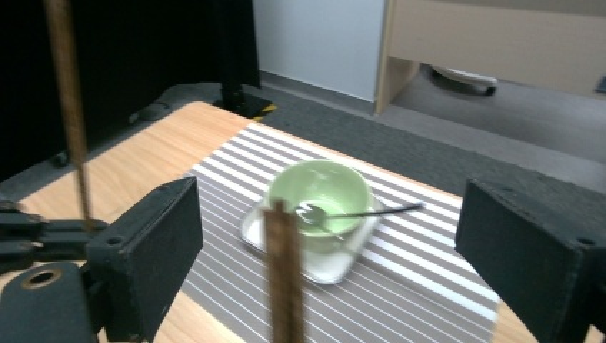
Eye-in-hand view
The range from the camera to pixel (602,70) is 104 centimeters.
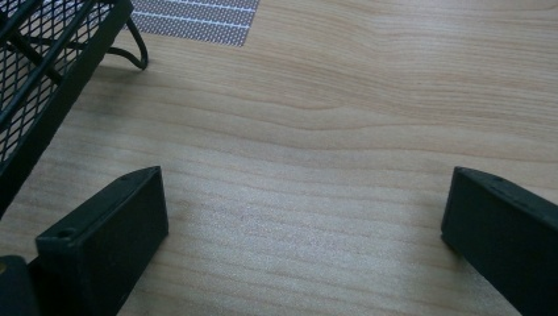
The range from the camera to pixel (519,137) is 11 centimeters.
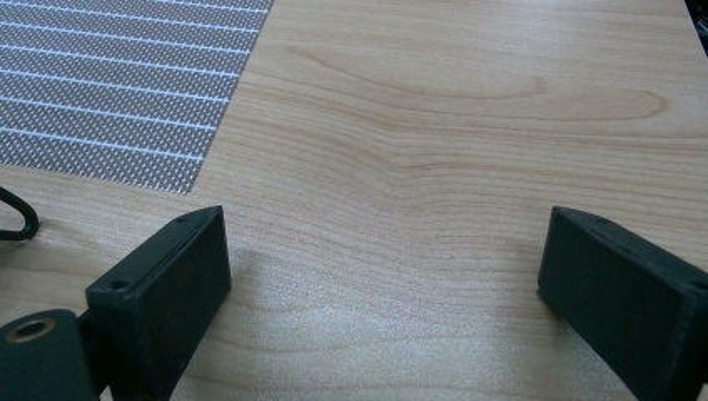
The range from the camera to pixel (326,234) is 11 centimeters.
